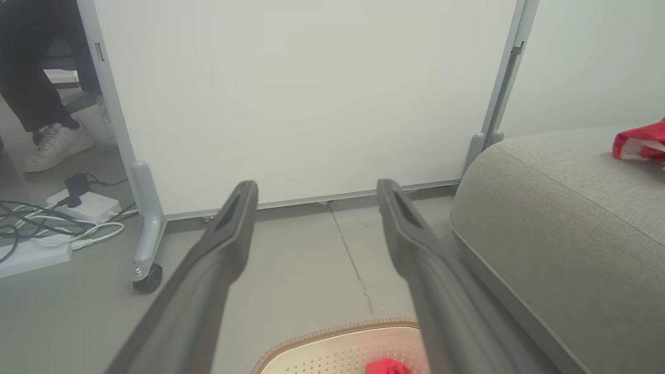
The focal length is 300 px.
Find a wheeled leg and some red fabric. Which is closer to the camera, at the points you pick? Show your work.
Wheeled leg: at (147, 272), depth ≈ 62.0 cm
Red fabric: at (647, 139), depth ≈ 42.7 cm
Depths: 42.7 < 62.0
Answer: red fabric
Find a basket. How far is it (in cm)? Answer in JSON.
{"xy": [332, 351], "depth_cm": 42.6}
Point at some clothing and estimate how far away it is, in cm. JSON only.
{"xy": [14, 30], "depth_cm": 90.0}
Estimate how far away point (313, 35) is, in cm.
64.7
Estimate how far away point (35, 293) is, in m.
0.62
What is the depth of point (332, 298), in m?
0.64
